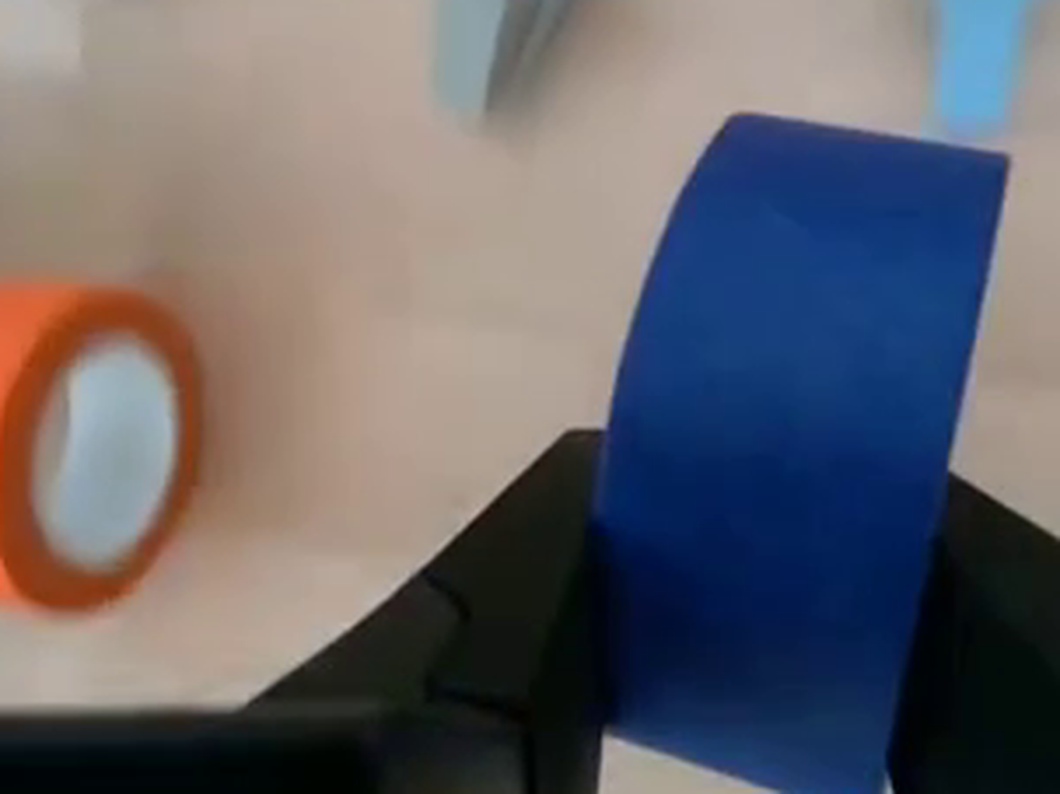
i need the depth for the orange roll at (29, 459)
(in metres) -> 0.190 m, roughly.
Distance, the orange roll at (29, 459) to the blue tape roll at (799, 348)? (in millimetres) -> Approximately 159 mm.
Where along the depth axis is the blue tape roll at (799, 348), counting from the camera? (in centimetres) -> Roughly 8.2 cm from the viewpoint.
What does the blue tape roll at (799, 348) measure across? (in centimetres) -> That'd be about 2.4 cm.
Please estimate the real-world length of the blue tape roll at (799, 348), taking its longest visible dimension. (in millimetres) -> around 52 mm
